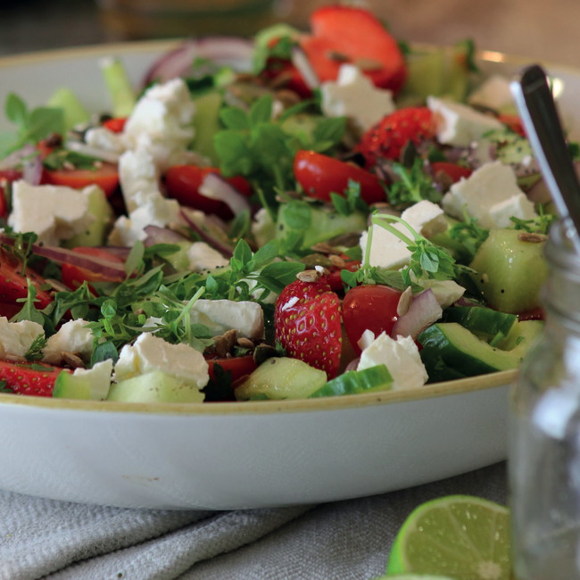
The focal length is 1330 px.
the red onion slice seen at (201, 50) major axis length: 5 cm
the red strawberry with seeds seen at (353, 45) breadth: 3 cm
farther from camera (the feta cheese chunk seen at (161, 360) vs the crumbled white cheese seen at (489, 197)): The crumbled white cheese
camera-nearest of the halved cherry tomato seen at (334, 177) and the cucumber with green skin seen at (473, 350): The cucumber with green skin
